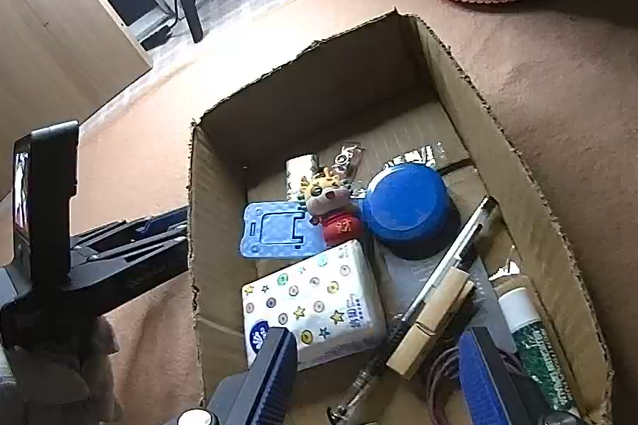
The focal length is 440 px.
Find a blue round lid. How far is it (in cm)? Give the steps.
Position in the image: (406, 209)
Endpoints: (362, 202), (451, 202)
Apparent size = 451 − 362 = 89 px
Actual size ≈ 5.0 cm
Distance = focal length × actual size / apparent size = 440 × 5.0 / 89 = 24.7 cm
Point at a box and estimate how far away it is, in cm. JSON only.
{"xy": [517, 174], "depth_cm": 19.0}
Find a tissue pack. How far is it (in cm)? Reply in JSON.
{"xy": [314, 309], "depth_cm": 21.8}
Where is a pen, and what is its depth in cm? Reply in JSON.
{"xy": [443, 271], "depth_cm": 22.4}
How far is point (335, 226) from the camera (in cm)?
24.0
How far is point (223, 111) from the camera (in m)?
0.28
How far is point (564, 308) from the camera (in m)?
0.17
